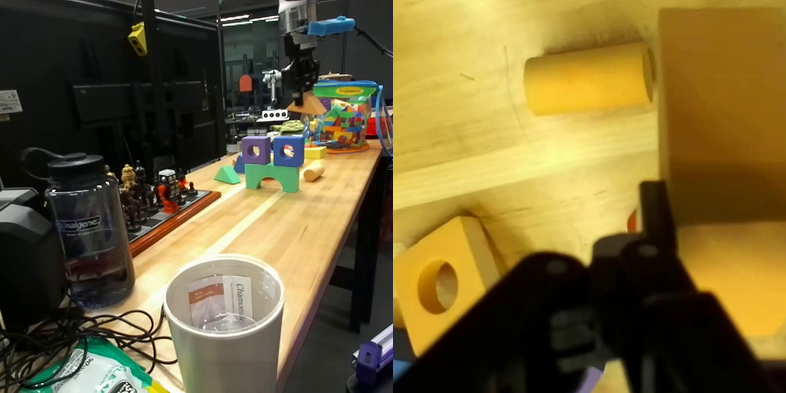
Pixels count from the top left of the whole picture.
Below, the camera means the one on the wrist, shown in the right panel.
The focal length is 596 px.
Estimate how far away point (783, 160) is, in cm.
13.8
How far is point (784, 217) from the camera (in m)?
0.132
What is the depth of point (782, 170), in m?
0.137
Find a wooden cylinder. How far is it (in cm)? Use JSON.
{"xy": [588, 79], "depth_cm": 35.8}
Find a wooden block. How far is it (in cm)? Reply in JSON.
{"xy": [739, 110], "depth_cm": 14.6}
